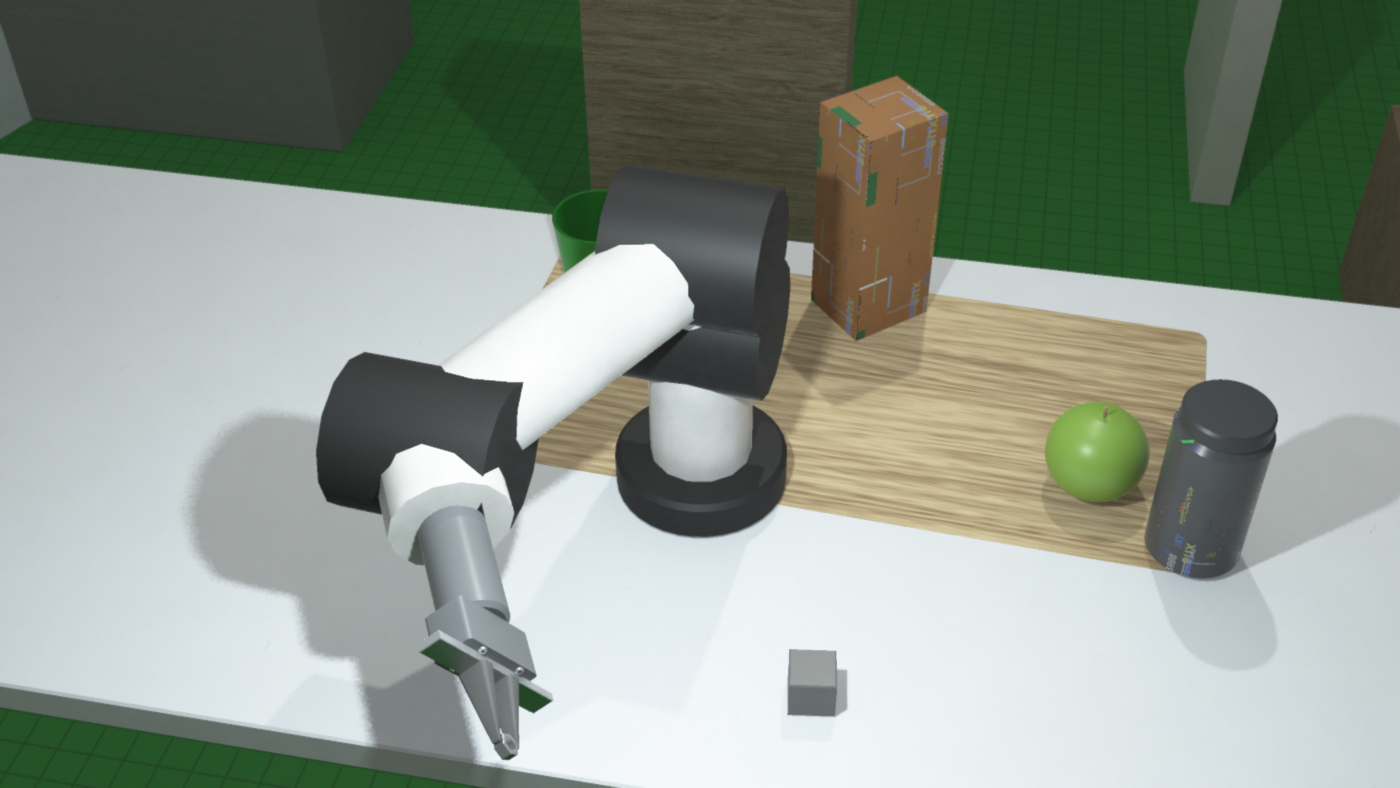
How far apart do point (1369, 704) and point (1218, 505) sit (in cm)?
16.8

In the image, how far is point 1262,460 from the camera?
3.703 ft

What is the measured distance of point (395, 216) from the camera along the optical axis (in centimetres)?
156.1

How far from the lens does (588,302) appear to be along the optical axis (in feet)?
3.475

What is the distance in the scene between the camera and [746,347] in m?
1.125

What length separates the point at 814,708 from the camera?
111.1 cm

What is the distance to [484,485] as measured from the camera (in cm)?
98.9

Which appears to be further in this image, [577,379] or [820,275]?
[820,275]

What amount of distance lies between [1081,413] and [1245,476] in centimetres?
14.7

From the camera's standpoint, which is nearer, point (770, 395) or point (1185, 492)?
point (1185, 492)

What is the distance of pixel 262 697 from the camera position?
3.716ft

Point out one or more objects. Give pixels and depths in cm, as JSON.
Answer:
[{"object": "box", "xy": [876, 205], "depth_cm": 132.7}, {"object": "block", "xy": [812, 682], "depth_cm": 109.8}]

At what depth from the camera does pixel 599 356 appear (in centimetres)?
105.9

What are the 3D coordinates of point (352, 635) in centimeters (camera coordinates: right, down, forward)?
(-25.1, 17.4, 117.4)

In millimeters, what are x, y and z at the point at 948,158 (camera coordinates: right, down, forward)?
(504, -478, 3301)

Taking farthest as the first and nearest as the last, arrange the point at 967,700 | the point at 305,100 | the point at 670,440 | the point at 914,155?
the point at 305,100, the point at 914,155, the point at 670,440, the point at 967,700

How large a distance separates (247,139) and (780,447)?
2383 millimetres

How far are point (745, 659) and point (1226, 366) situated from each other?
523mm
